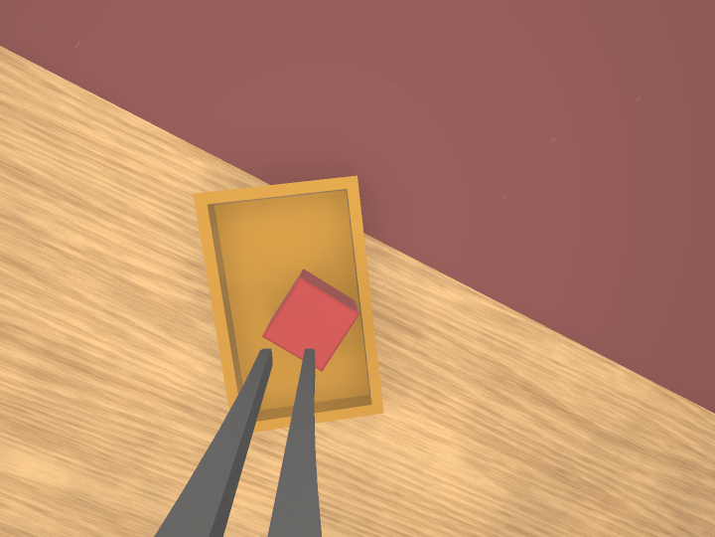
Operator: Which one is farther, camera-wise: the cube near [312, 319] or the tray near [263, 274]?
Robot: tray
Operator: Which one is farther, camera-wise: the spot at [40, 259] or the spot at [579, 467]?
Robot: spot at [579, 467]
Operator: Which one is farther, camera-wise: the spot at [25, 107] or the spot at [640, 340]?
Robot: spot at [640, 340]
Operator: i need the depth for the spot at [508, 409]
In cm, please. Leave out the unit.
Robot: 26.3
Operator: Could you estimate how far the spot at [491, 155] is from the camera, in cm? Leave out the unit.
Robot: 24.3
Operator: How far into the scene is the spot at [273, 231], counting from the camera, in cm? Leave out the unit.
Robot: 23.4
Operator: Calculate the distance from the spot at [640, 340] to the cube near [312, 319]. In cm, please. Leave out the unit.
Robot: 21.8
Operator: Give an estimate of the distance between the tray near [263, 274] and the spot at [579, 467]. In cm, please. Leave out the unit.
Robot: 24.6
